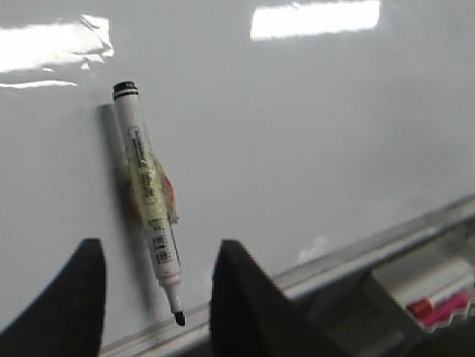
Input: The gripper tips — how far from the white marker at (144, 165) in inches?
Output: My estimate: 7.5 inches.
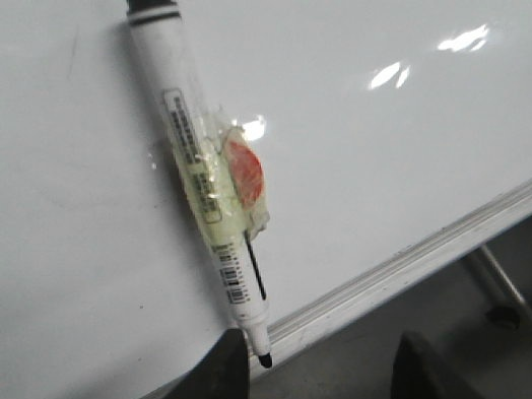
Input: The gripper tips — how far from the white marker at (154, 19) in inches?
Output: My estimate: 4.6 inches.
